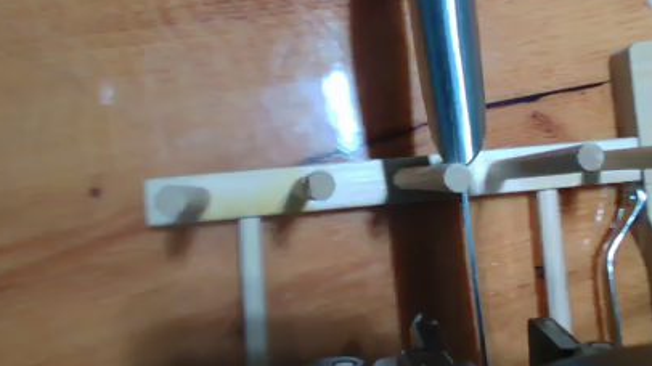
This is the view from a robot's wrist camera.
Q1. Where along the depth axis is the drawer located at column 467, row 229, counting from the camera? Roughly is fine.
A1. I don't see any drawer in this image.

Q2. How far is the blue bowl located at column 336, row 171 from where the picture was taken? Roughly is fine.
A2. This photo doesn't show any blue bowl.

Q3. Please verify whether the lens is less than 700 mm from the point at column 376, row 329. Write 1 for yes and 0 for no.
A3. 1

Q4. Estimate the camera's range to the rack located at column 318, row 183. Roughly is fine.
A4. 269 mm.

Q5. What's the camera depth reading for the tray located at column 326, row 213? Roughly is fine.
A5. I don't see any tray in this image.

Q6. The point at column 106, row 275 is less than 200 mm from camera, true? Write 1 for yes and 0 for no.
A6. 0

